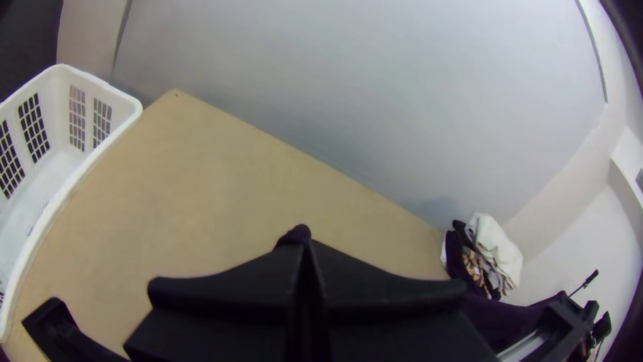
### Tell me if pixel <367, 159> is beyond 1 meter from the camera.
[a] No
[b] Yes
a

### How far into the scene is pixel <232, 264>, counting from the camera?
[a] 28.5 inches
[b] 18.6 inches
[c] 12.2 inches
c

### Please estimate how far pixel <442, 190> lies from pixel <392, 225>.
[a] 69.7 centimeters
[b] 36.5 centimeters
b

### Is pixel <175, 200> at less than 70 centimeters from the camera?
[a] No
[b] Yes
b

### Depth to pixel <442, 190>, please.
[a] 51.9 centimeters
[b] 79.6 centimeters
b

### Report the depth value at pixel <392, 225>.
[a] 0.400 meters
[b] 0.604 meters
b

